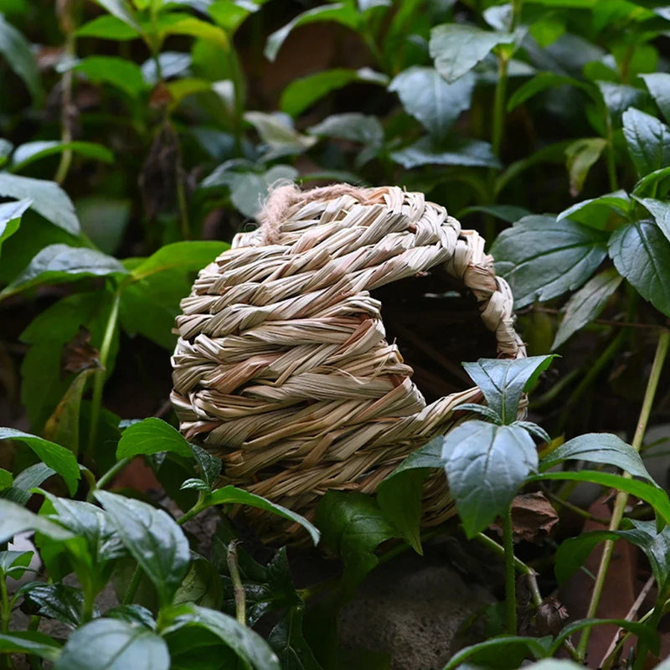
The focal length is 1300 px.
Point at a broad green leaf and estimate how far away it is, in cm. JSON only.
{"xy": [259, 503], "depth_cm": 36.6}
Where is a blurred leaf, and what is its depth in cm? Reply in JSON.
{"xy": [547, 257], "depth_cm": 45.5}
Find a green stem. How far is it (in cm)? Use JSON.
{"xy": [102, 373], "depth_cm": 47.4}
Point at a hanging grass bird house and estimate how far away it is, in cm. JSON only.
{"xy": [337, 342], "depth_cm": 39.4}
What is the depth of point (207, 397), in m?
0.403
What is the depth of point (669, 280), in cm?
42.3
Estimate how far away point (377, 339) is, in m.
0.394
